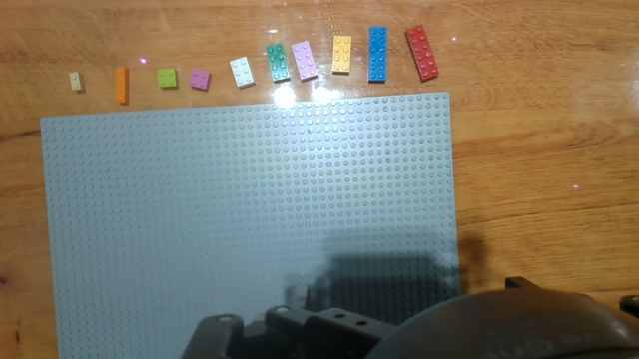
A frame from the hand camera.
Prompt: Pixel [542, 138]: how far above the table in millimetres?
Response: It's 0 mm up.

